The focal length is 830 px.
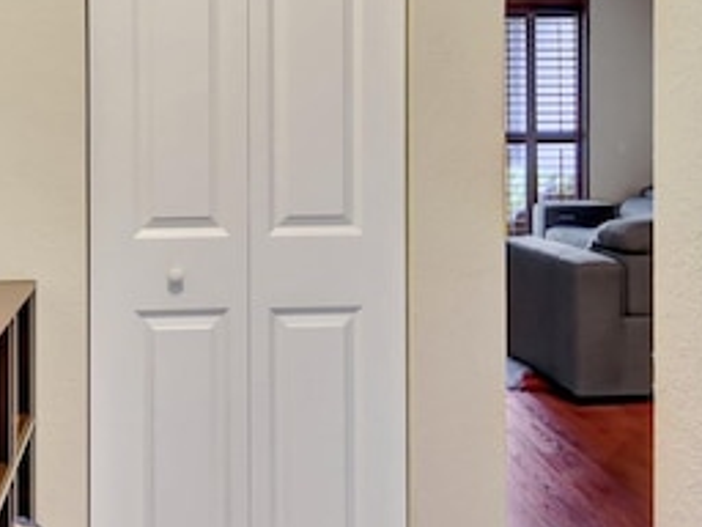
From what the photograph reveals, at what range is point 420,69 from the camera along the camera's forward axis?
79.5 inches

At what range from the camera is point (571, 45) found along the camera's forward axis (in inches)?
274

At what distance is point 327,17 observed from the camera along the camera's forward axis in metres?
1.98

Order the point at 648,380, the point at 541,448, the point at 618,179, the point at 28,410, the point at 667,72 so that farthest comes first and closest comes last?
1. the point at 618,179
2. the point at 648,380
3. the point at 541,448
4. the point at 28,410
5. the point at 667,72

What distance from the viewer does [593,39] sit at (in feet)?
22.8

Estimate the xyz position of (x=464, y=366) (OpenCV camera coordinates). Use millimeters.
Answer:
(260, 242, 2132)

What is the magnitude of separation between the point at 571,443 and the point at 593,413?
0.47 meters

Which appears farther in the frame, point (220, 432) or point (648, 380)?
point (648, 380)

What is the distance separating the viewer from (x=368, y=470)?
2.13m

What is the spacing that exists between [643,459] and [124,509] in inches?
88.8

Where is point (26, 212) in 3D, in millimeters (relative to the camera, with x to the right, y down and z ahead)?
(-765, -117, 1863)

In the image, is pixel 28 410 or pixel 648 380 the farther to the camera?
pixel 648 380

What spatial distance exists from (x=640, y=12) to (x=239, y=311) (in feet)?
19.3

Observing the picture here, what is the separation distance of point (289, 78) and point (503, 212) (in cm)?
61

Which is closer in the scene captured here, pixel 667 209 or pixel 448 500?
pixel 667 209

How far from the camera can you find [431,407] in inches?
83.5

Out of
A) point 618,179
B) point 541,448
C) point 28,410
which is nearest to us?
point 28,410

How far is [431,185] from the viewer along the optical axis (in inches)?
81.3

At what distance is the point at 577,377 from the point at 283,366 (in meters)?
2.49

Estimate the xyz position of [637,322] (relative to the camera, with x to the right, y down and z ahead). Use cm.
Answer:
(131, 26, 425)

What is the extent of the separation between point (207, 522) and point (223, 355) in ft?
1.34

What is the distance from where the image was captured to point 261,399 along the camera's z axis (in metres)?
2.06

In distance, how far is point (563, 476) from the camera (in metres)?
3.37
